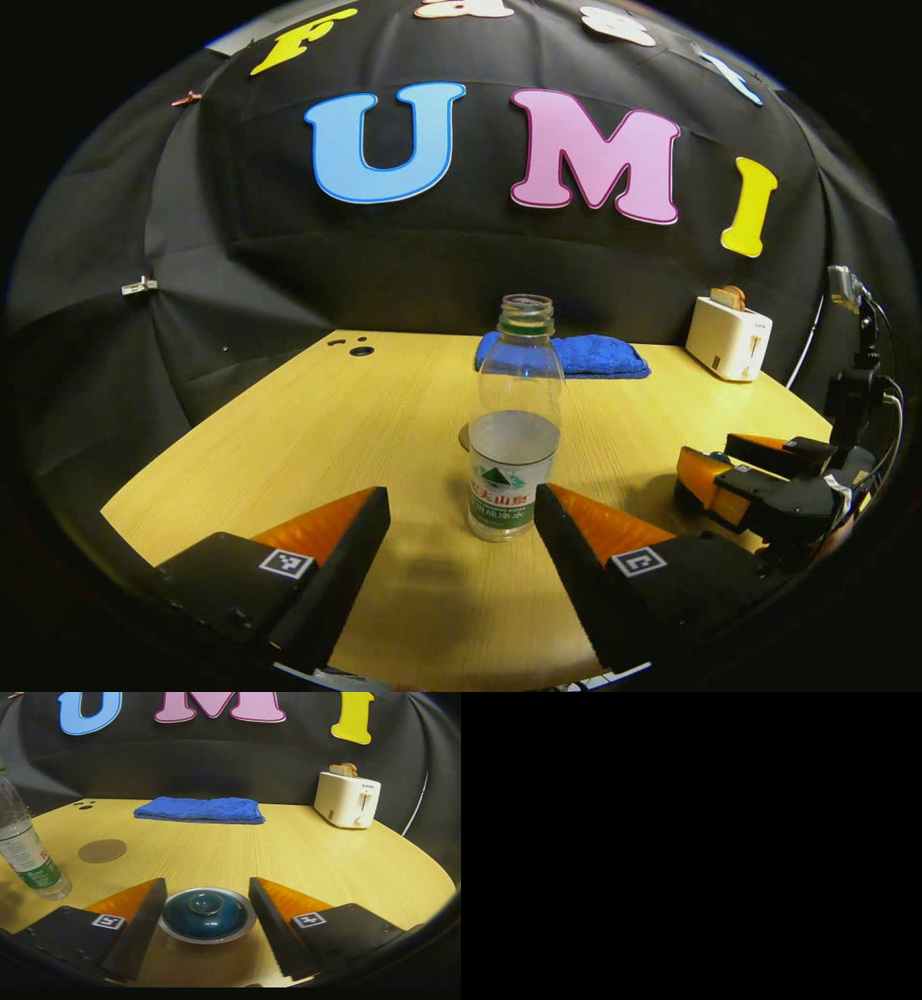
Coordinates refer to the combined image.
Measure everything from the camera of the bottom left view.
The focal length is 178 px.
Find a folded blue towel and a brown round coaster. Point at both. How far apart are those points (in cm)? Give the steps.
Folded blue towel: pixel (198, 810), depth: about 45.3 cm
Brown round coaster: pixel (101, 850), depth: about 29.0 cm
Offset across the image: about 20.5 cm
Depth offset = 45.3 - 29.0 = 16.3 cm
Straight-line distance = sqrt(offset across the image^2 + depth offset^2) = sqrt(20.5^2 + 16.3^2) = 26.2 cm
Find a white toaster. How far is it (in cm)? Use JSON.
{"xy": [346, 800], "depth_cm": 32.8}
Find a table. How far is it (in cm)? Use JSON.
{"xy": [329, 855], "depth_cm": 26.6}
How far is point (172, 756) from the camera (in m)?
0.500
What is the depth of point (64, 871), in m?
0.213
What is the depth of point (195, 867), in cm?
25.9
